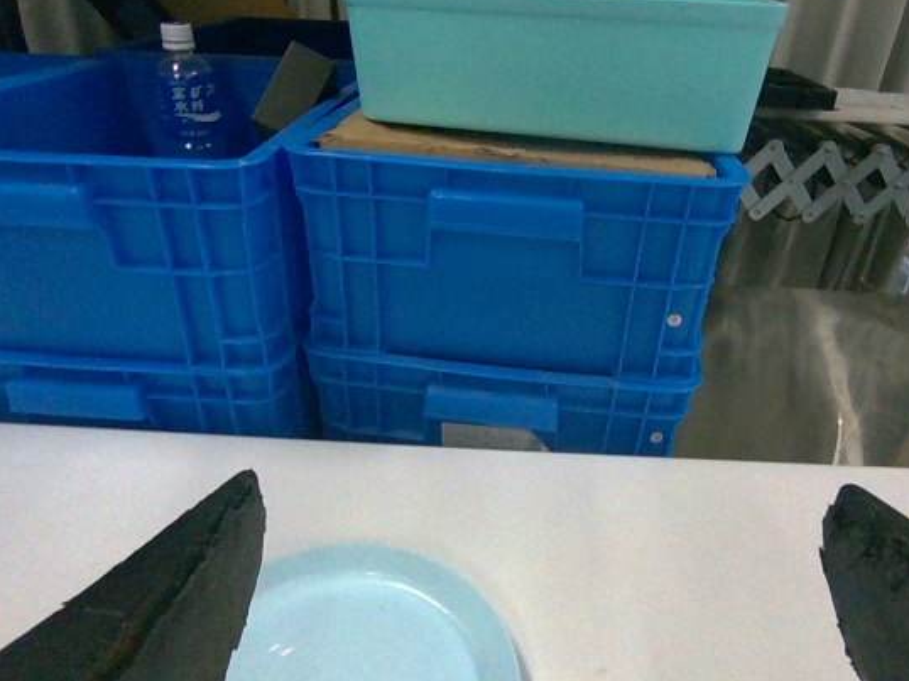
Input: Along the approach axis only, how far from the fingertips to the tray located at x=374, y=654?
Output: 14.9 cm
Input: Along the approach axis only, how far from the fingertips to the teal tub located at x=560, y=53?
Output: 44.6 cm
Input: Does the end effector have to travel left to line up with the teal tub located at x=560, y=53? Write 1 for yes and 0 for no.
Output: 0
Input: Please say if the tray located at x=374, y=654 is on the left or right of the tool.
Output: left
